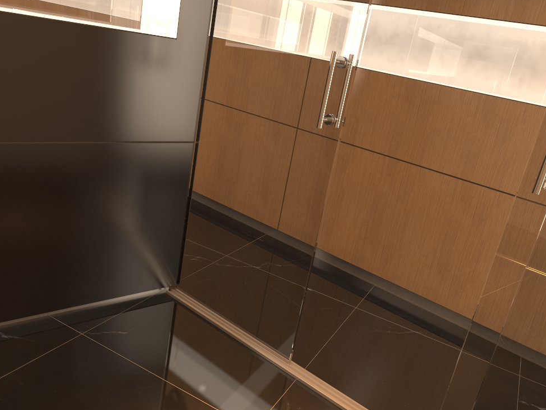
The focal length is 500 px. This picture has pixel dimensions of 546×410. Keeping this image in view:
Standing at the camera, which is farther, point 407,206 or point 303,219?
point 407,206

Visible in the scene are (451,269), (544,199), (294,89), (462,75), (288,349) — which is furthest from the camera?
(451,269)

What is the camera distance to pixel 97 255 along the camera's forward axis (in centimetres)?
258

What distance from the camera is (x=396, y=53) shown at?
3194 millimetres

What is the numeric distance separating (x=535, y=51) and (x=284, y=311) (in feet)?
6.38

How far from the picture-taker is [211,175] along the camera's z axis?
266 centimetres

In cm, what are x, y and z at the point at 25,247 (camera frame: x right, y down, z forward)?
(-115, 20, 232)

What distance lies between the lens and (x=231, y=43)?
244cm

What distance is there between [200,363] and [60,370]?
63 cm

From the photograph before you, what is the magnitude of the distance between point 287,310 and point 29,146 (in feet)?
4.60

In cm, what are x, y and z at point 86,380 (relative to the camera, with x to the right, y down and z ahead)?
(-81, 77, 218)

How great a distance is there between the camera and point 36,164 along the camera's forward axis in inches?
87.2

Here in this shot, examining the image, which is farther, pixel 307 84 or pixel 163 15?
pixel 163 15

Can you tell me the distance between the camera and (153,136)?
100 inches

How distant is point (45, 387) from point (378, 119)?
2457 mm

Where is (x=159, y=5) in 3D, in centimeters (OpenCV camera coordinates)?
(-53, -92, 232)

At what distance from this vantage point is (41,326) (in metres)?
2.48

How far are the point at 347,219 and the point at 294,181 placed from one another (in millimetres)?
1349

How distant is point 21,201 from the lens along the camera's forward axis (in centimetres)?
223

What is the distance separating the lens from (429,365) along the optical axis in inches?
109

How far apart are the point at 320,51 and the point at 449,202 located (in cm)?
147

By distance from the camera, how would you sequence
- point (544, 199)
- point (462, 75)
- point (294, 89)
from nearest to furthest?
point (544, 199) → point (294, 89) → point (462, 75)

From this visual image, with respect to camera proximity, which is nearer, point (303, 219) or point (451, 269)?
point (303, 219)
